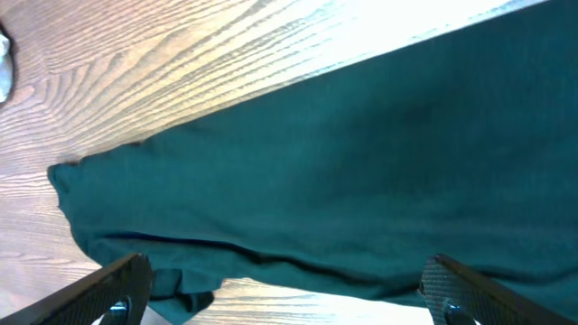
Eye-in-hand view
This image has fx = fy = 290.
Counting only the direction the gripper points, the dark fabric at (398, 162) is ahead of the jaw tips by 135 mm.
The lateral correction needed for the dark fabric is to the right.
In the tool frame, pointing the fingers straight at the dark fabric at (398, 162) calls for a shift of 86 mm right and 23 mm down.
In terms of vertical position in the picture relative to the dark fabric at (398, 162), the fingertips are further down.
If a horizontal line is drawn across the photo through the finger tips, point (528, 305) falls below it.
